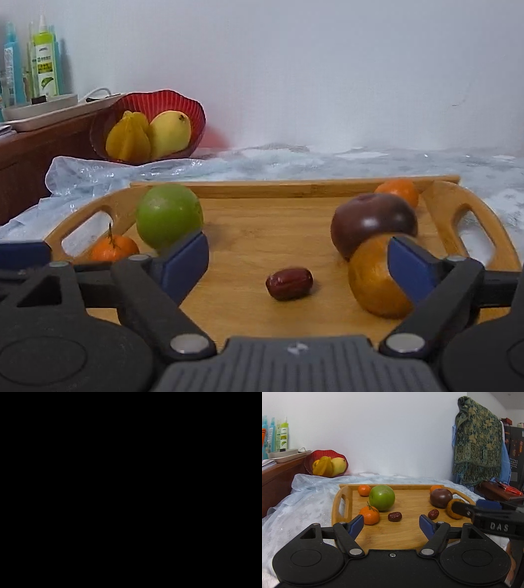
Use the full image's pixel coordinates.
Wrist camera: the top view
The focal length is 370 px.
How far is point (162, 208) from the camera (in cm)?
28.0
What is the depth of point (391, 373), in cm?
4.9
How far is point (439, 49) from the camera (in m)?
0.653
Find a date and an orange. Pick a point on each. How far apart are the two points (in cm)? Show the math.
Date: pixel (289, 282), depth ≈ 23.0 cm
Orange: pixel (378, 281), depth ≈ 19.8 cm
Difference across the image ≈ 5.3 cm
Depth difference = 23.0 - 19.8 = 3.2 cm
Total distance = √(difference across the image² + depth difference²) = √(5.3² + 3.2²) = 6.2 cm
